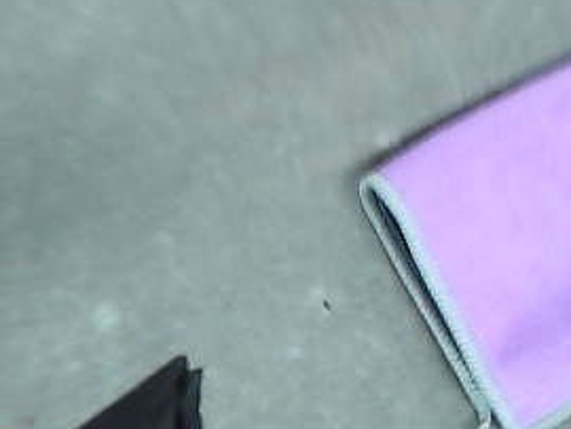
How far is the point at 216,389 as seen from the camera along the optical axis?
1.199 ft

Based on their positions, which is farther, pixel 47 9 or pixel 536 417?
pixel 47 9

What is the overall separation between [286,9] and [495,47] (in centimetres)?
8.9

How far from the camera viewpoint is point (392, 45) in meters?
0.393

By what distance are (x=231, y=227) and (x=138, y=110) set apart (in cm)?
5.8

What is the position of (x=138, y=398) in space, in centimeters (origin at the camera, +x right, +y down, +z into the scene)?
(-1.7, 2.1, 11.6)

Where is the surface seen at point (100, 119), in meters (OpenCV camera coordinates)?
(-0.071, -0.037, 0.380)

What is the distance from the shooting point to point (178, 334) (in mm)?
368

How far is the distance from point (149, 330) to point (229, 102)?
0.305 ft

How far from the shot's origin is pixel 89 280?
36.9 centimetres

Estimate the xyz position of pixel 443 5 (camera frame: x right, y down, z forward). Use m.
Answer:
(0.066, -0.089, 0.398)

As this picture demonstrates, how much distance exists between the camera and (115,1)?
0.389m

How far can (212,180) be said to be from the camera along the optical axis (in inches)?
14.91

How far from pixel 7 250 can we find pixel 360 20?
16.3cm

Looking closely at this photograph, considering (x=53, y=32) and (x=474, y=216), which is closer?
(x=474, y=216)

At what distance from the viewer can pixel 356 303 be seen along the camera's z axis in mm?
373

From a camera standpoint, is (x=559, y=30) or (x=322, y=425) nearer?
(x=322, y=425)

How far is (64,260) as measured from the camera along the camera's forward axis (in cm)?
37.0

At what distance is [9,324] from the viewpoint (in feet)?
1.196

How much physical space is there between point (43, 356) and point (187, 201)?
0.246 ft

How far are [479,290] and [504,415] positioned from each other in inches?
1.83
